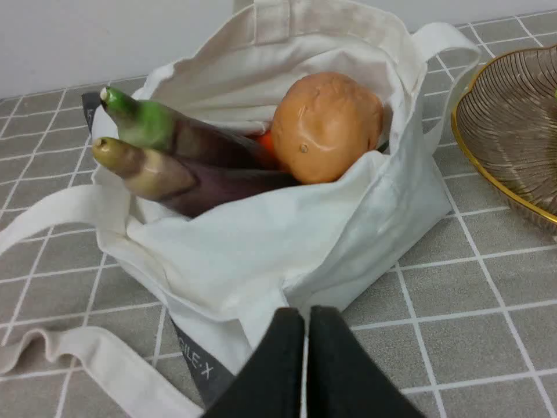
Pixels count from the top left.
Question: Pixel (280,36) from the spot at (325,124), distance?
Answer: 9.4 centimetres

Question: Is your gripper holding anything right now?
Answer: No, there is nothing held between the dark fingers of my gripper.

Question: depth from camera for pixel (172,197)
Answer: 25.7 centimetres

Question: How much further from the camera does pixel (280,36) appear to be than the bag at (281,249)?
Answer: 8.8 centimetres

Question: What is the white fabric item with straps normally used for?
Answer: It is a bag, normally used for carrying things such as groceries.

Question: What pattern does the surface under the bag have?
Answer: It has a grid of pale lines between grey tiles.

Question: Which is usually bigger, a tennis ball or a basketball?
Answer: A basketball

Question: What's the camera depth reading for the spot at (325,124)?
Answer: 28.6 centimetres

